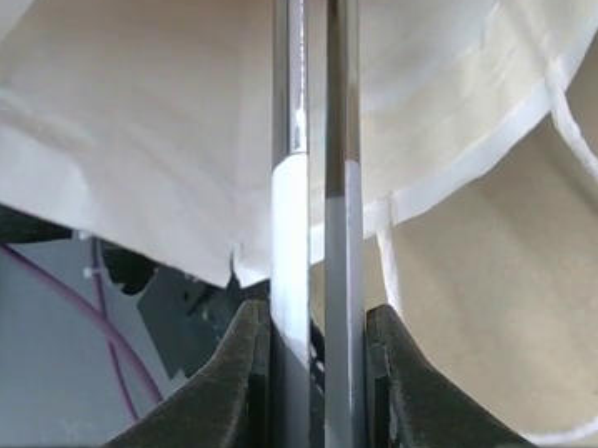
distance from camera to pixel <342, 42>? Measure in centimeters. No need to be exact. 15 cm or so.
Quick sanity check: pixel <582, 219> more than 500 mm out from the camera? No.
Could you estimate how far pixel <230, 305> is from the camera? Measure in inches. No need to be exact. 18 in, roughly.
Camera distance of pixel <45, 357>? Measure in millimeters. It's about 644 mm away.
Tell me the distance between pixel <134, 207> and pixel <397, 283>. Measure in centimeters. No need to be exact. About 15 cm, straight-line.
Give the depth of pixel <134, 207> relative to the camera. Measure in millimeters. 272 mm, roughly.
